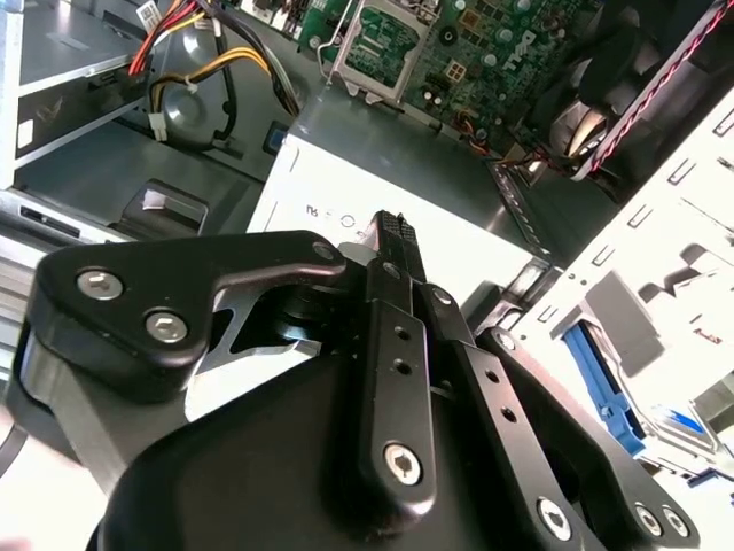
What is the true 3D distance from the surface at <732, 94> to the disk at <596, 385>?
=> 23.6 centimeters
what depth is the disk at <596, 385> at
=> 34.0 centimeters
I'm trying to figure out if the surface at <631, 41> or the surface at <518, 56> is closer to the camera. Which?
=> the surface at <631, 41>
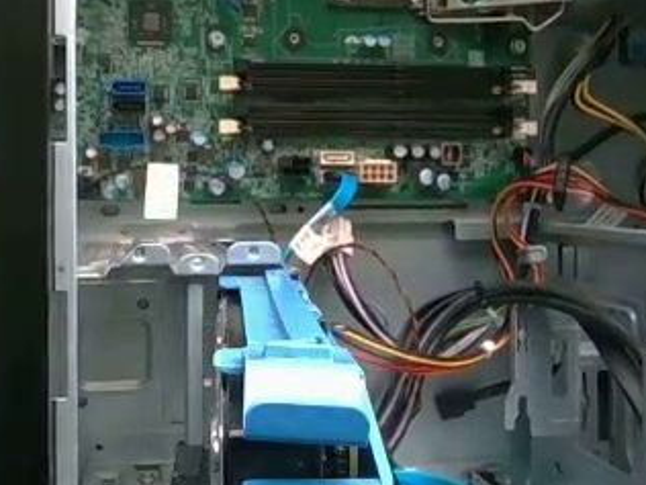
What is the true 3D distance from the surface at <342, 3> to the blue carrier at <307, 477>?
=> 31.4 centimeters
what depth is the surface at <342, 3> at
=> 39.9 centimeters
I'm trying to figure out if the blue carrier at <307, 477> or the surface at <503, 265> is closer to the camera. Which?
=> the blue carrier at <307, 477>
